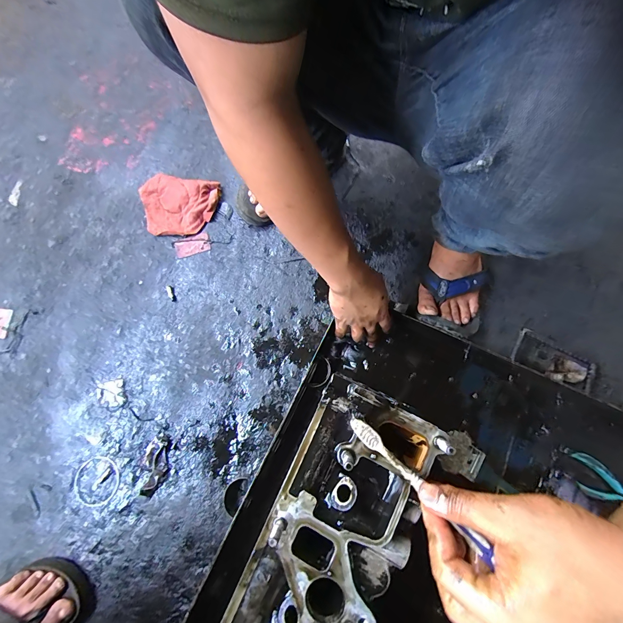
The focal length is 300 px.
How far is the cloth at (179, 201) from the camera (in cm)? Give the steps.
Edge pixels: (139, 195), (221, 195)
True size ~ 17.0 cm
Apparent size = 221 - 139 = 82 px
Distance = focal length * true size / apparent size = 300 * 17.0 / 82 = 62.2 cm
